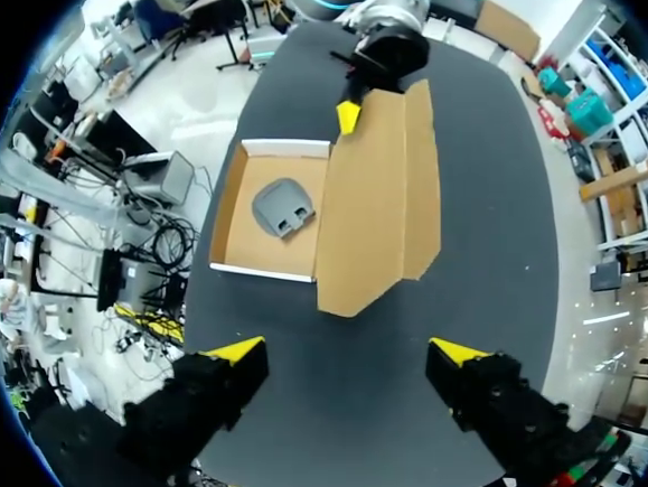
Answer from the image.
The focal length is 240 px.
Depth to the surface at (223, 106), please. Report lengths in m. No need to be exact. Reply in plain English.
I'd estimate 1.35 m.
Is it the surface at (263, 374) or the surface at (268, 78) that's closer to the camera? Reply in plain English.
Going with the surface at (263, 374).
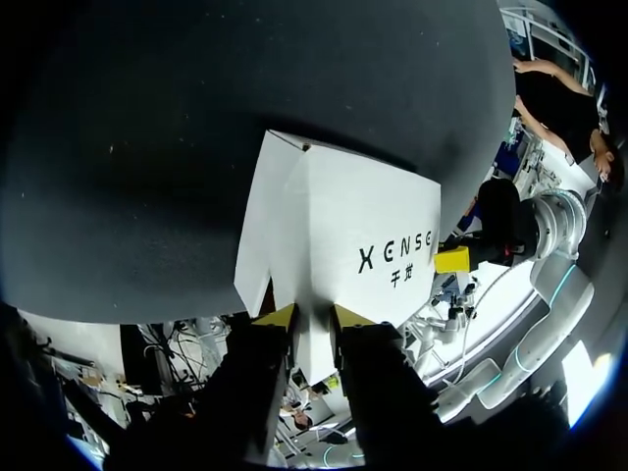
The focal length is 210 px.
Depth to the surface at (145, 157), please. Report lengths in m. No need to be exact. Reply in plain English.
I'd estimate 0.08 m.
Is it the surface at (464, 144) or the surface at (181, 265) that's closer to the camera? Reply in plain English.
Going with the surface at (181, 265).
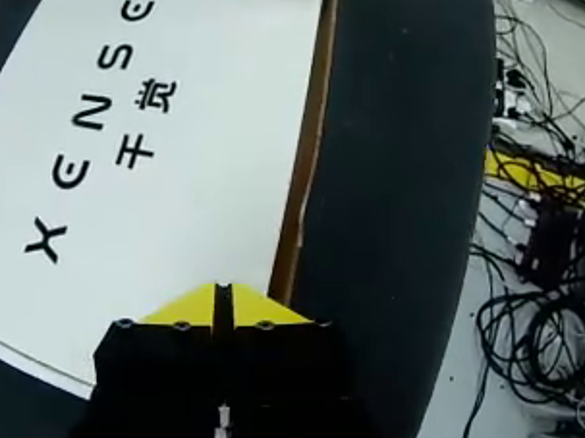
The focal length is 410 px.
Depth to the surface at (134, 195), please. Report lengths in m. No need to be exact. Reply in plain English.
I'd estimate 0.13 m.
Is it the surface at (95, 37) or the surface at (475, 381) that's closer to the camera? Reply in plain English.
Going with the surface at (95, 37).
